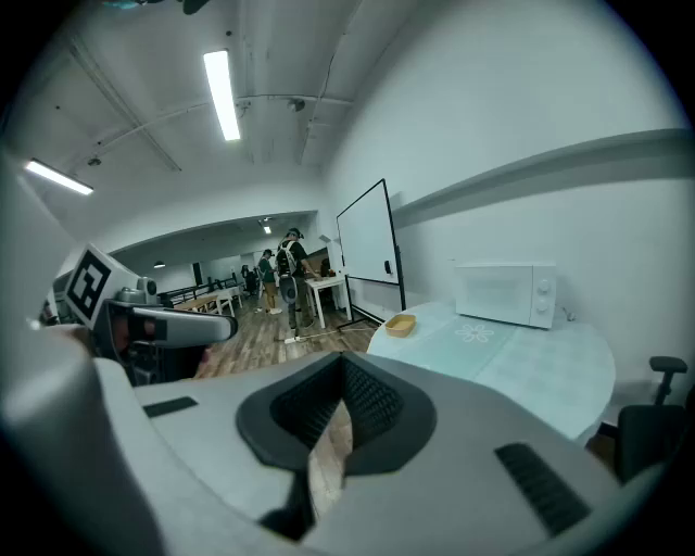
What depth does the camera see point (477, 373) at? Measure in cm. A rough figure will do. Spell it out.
thirty-seven centimetres

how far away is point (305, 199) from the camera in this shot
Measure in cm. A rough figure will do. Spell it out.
two hundred ninety-one centimetres

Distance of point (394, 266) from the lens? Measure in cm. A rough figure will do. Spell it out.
one hundred thirty-four centimetres

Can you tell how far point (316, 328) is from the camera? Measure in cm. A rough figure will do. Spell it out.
two hundred sixty-two centimetres

